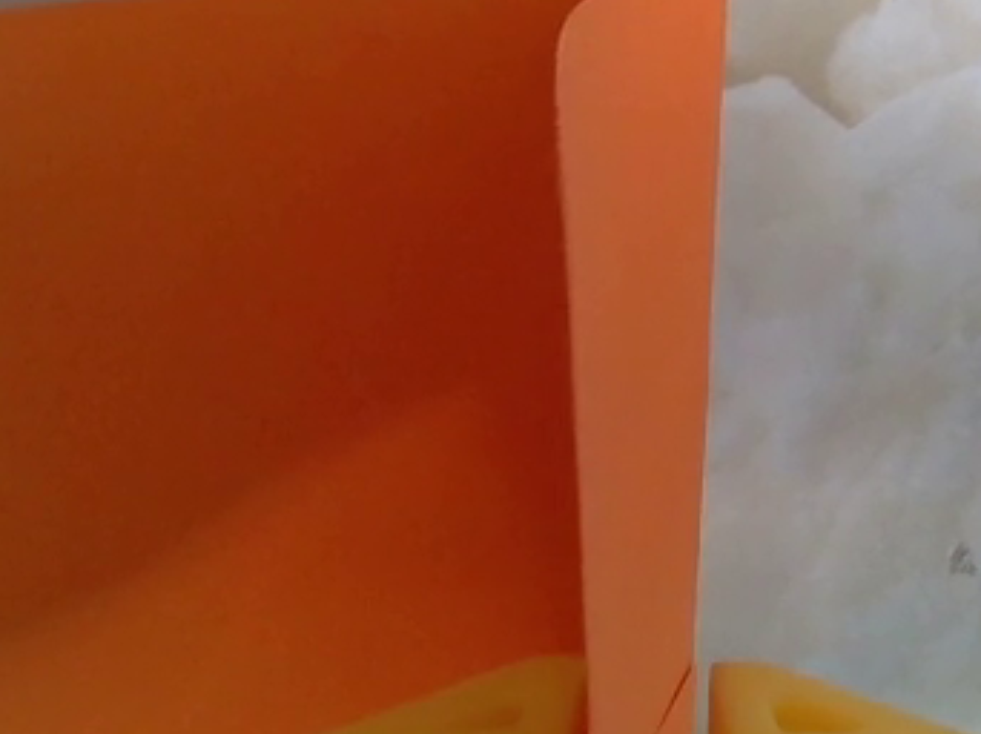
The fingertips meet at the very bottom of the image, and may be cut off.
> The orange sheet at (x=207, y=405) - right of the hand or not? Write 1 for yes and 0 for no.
0
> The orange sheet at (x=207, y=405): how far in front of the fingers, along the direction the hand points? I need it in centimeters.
2.6
